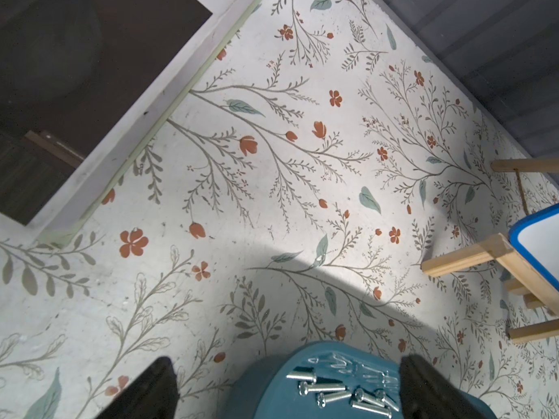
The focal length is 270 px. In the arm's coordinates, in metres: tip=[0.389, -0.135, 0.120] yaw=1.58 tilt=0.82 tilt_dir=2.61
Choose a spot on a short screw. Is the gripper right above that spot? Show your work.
Short screw: at (360, 394)
Spot straight below the gripper: (212, 325)
Offset right in the image ~ 0.121 m
Offset up in the image ~ -0.059 m
Image right, in the arm's axes = (cos(yaw), sin(yaw)) = (cos(1.58), sin(1.58)) = (-0.009, 1.000)
Image up, in the arm's axes = (-sin(yaw), cos(yaw)) = (-1.000, -0.009)
Move = offset right * image right + offset up * image up = 0.121 * (-0.009, 1.000) + (-0.059) * (-1.000, -0.009) = (0.058, 0.122) m
New position = tip + move = (0.389, -0.135) + (0.058, 0.122) = (0.447, -0.013) m
Distance to move = sqrt(0.058**2 + 0.122**2) = 0.135 m
Lined up (within 0.02 m)? 0.135 >= 0.02, so no
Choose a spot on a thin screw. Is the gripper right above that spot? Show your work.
Thin screw: at (324, 398)
Spot straight below the gripper: (212, 325)
Offset right in the image ~ 0.086 m
Offset up in the image ~ -0.056 m
Image right, in the arm's axes = (cos(yaw), sin(yaw)) = (cos(1.58), sin(1.58)) = (-0.009, 1.000)
Image up, in the arm's axes = (-sin(yaw), cos(yaw)) = (-1.000, -0.009)
Move = offset right * image right + offset up * image up = 0.086 * (-0.009, 1.000) + (-0.056) * (-1.000, -0.009) = (0.055, 0.087) m
New position = tip + move = (0.389, -0.135) + (0.055, 0.087) = (0.444, -0.048) m
Distance to move = sqrt(0.055**2 + 0.087**2) = 0.103 m
Lined up (within 0.02 m)? 0.103 >= 0.02, so no
